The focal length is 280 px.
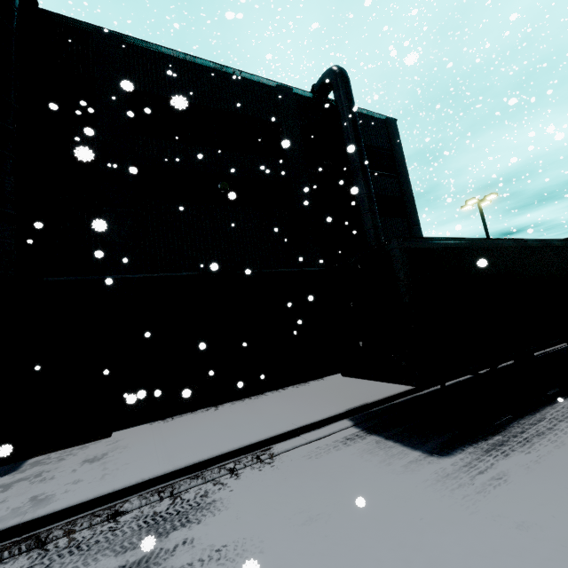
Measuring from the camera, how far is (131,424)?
8977 millimetres

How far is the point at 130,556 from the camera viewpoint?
3680 millimetres

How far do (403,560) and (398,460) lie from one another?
7.27ft

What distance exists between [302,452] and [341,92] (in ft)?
53.2

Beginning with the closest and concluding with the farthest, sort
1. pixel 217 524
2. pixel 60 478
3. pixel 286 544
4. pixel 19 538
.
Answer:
pixel 286 544
pixel 217 524
pixel 19 538
pixel 60 478

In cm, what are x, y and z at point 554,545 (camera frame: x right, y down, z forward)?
(278, 269, 292)

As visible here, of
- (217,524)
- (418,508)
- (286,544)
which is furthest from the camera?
(217,524)

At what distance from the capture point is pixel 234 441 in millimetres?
6344

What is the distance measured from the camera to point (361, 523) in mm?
3637

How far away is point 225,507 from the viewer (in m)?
4.42

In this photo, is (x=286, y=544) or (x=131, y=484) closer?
(x=286, y=544)

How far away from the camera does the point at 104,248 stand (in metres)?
9.66

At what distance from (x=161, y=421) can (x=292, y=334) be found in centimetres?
587

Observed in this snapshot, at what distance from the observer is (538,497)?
11.9ft

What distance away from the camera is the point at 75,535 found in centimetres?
429

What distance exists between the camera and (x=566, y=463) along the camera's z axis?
14.0ft

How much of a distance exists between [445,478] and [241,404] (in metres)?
6.84

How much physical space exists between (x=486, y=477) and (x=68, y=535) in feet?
20.8

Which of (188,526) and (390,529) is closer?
(390,529)

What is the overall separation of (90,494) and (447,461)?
20.0ft

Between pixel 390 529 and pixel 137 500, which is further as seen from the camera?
pixel 137 500

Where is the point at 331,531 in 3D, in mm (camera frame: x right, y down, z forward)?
(600, 3121, 3586)

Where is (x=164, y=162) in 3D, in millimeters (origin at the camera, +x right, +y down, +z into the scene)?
(-4797, -4869, 11414)
